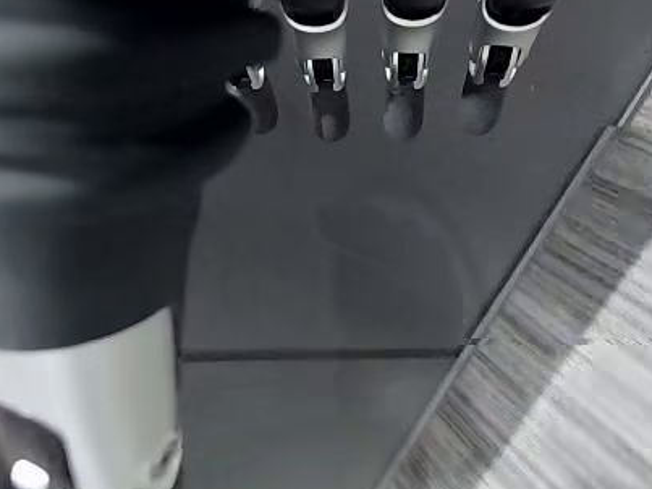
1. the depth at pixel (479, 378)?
28.7 inches
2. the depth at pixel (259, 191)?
9.9 inches
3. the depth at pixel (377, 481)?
18.8 inches
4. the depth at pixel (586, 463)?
23.8 inches
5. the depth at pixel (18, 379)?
2.6 inches
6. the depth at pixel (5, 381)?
2.6 inches
